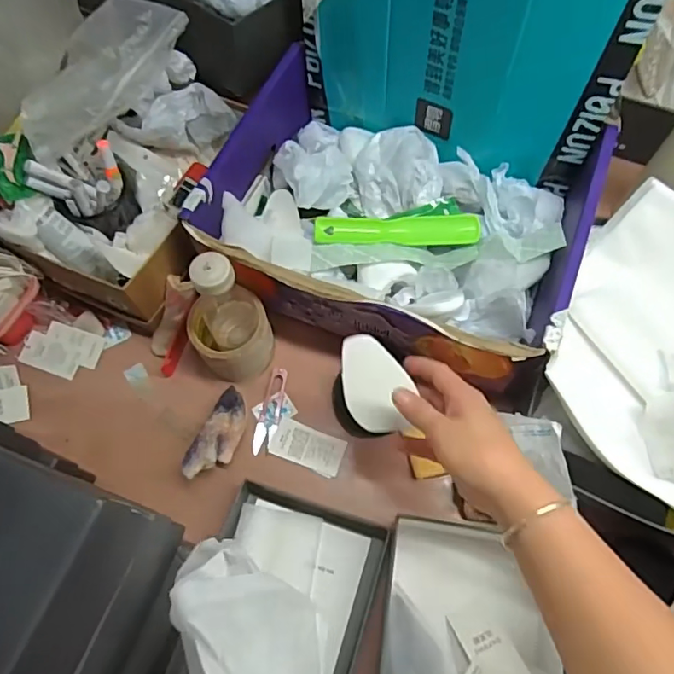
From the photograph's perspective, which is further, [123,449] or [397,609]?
[123,449]

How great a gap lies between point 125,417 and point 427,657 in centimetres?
42.1

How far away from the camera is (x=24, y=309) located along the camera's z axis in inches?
26.18

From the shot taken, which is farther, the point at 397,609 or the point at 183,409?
the point at 183,409

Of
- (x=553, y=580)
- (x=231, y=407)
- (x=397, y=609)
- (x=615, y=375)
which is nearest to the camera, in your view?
(x=553, y=580)

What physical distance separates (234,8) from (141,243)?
290mm

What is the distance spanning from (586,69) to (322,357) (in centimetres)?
40.6

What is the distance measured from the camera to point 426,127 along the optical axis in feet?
2.17

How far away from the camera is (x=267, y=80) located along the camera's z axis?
65.3 cm

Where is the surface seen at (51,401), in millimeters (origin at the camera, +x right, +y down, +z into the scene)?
(-349, 79, 652)

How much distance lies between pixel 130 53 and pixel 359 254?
0.35m

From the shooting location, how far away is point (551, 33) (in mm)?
502

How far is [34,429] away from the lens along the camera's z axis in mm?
637

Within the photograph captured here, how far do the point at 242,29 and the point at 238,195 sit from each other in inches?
7.25

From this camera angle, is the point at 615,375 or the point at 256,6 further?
the point at 256,6

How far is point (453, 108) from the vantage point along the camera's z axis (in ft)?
2.03

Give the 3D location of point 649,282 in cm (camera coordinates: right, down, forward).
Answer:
(34.6, -6.0, 59.0)

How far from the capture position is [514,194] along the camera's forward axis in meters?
0.62

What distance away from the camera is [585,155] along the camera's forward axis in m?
0.61

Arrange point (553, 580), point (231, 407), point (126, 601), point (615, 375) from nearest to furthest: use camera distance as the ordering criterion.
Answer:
point (553, 580) → point (126, 601) → point (615, 375) → point (231, 407)

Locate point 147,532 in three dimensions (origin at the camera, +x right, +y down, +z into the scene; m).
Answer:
(-0.144, 0.149, 0.405)

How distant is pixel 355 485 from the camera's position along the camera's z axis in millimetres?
578

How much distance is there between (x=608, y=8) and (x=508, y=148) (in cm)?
18.4
